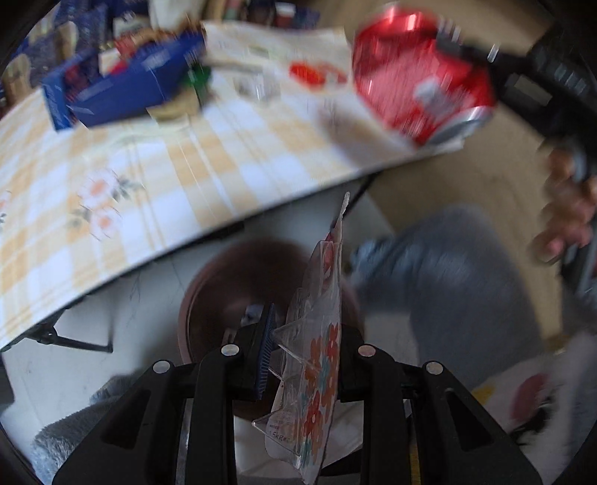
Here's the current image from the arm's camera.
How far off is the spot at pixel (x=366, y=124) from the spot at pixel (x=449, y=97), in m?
0.205 metres
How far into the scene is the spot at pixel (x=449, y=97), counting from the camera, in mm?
93 millimetres
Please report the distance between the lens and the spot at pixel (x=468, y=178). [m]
0.553 metres
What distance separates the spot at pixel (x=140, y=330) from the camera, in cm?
48.3 centimetres
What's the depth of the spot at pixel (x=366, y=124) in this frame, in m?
0.281 metres
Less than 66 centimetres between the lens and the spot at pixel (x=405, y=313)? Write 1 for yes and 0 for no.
1
